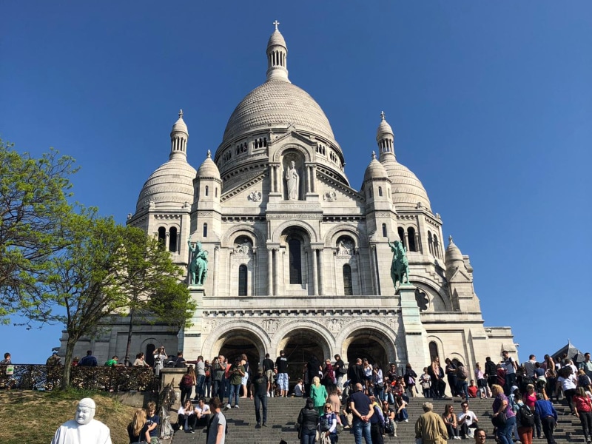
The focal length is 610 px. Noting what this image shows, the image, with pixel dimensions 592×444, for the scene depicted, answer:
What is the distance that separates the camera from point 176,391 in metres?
24.2

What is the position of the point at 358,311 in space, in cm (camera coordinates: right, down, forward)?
(335, 478, 3281)

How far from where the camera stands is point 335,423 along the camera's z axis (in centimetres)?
1691

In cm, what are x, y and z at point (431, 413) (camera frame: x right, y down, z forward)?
(278, 394, 1261)

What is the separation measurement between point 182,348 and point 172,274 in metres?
3.86

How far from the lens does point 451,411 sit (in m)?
18.3

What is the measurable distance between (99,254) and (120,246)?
1.88m

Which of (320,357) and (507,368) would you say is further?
(320,357)

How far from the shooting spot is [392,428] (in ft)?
62.5

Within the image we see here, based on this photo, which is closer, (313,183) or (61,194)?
(61,194)

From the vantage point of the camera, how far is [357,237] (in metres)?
40.4

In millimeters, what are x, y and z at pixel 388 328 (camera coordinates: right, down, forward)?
(4904, 5692, 32594)

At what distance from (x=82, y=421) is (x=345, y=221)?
34.4 m

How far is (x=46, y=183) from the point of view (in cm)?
2427

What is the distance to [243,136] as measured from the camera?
56312mm

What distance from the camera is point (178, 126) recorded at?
62.5m

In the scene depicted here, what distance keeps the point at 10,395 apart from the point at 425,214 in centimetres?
3747

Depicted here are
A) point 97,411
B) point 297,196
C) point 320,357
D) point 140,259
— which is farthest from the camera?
point 297,196

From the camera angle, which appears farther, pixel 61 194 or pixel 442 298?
pixel 442 298

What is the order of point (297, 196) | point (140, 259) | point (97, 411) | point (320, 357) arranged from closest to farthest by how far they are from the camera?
point (97, 411), point (140, 259), point (320, 357), point (297, 196)

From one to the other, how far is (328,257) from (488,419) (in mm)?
18759

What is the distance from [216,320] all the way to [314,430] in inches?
717

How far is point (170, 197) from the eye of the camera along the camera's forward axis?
53.0 meters
